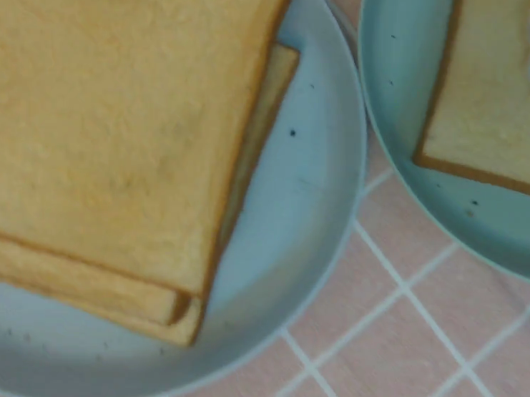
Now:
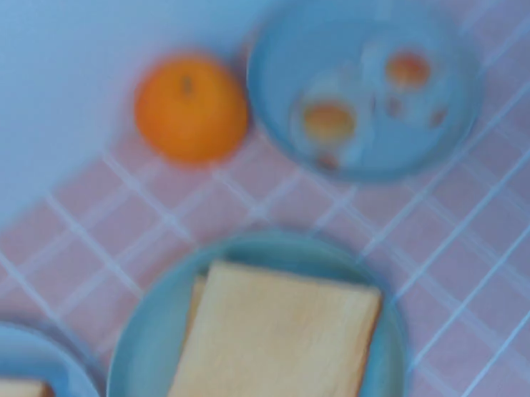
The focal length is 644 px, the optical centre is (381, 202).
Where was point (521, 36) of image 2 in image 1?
out of view
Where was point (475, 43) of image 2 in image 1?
out of view
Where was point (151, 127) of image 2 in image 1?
out of view
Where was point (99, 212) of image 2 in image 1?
out of view
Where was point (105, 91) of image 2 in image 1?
out of view
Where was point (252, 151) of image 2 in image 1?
out of view
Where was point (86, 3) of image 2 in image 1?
out of view
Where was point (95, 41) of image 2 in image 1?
out of view
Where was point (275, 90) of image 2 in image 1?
out of view
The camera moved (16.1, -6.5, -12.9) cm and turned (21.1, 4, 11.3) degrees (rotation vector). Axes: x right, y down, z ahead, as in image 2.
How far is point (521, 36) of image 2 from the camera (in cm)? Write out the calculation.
Same point in image 1: out of view, so can't triangulate
Depth: about 63.8 cm
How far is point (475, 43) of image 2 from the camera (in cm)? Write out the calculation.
Same point in image 1: out of view, so can't triangulate
Depth: about 62.4 cm
